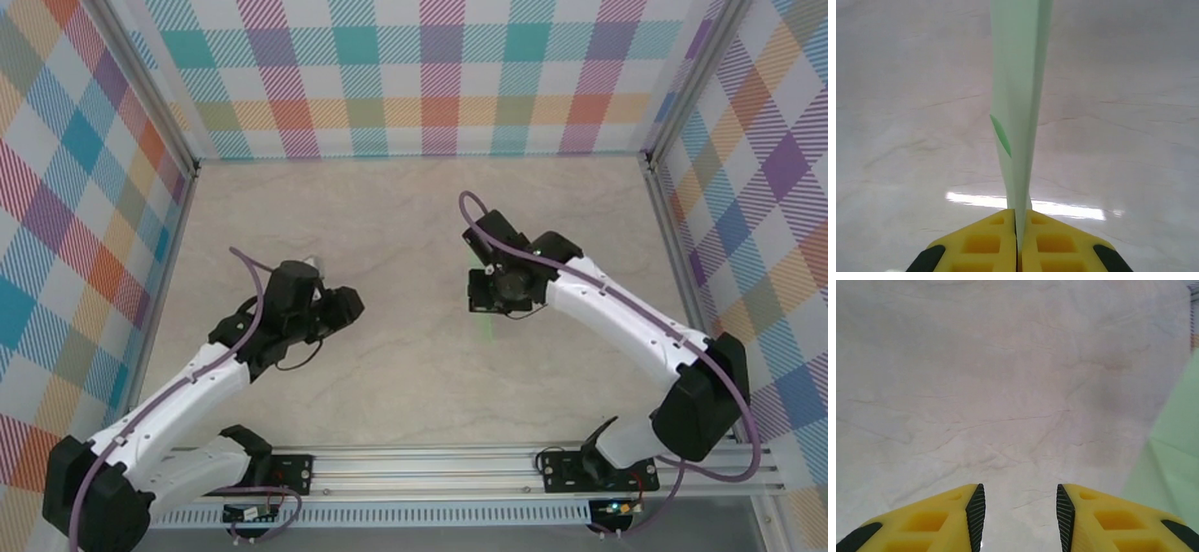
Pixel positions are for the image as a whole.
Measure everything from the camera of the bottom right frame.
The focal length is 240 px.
gap between jaw tips and the paper plane at (x=1186, y=453)? 0.22 m, roughly.
